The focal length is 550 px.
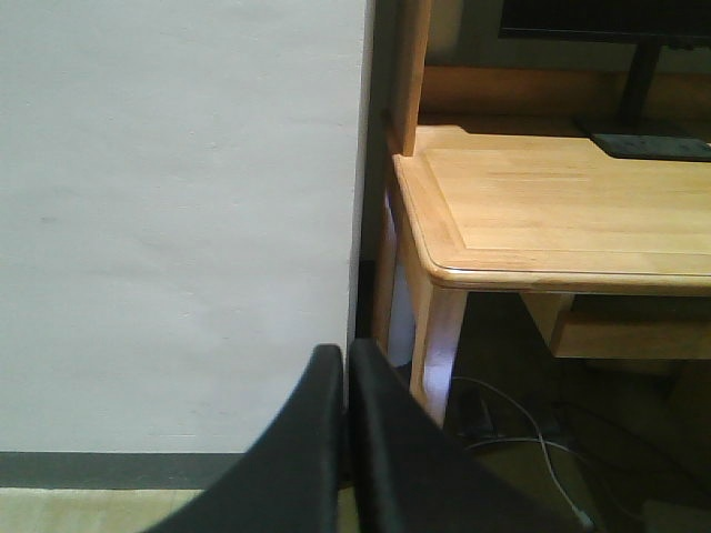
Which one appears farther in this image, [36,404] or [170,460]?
[170,460]

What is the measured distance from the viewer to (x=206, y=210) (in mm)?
807

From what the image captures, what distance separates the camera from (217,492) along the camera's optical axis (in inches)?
2.60

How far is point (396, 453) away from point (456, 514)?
0.016 m

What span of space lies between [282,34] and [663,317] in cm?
54.1

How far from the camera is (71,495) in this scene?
1.101m

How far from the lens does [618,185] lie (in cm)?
71.6

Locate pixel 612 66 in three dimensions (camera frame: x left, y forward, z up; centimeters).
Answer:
(-48.4, 98.3, 32.3)

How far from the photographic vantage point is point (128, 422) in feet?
3.390

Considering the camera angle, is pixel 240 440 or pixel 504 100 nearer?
pixel 504 100

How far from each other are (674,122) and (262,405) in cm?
88.3

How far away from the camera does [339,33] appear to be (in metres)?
0.685

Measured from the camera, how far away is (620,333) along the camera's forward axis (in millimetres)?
576

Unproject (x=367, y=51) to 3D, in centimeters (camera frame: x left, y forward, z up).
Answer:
(-3.2, 70.0, 24.9)

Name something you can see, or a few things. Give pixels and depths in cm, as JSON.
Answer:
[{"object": "white wall", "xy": [168, 223], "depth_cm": 81.6}]

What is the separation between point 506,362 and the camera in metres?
1.527

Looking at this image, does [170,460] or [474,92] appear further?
[170,460]

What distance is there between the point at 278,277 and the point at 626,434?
39.17 inches
